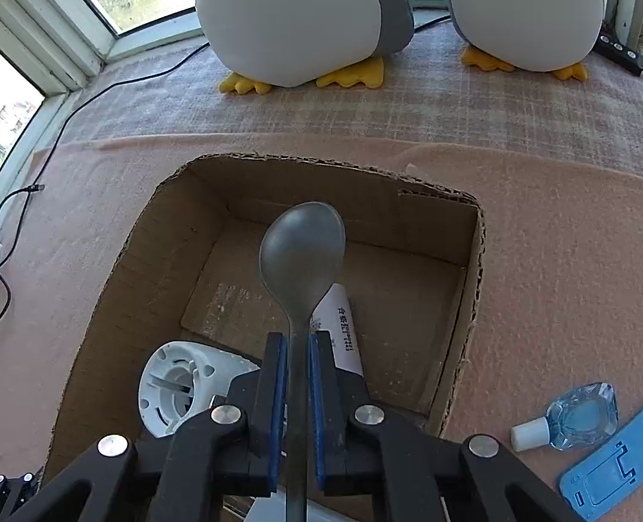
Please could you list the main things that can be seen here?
A spoon, a gripper, a cardboard box, a white plastic part, a white tube, a clear bottle, a blue plastic item, a black cable and two figures with orange feet.
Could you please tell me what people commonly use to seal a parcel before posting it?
Packing tape
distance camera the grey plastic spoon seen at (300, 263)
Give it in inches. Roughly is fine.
5 inches.
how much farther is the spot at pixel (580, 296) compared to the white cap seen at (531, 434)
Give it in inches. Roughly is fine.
1 inch.
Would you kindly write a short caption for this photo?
A gripper holds a spoon above an open cardboard box.
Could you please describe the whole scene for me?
A black gripper with blue-lined jaws holds a grey spoon upright over an open cardboard box that has a round white plastic part and a white tube in it. The box sits on a pinkish-brown cloth, with a small clear bottle and a blue plastic item to its right. Behind it, two plump white and grey figures with orange feet stand on a checked fabric near a window.
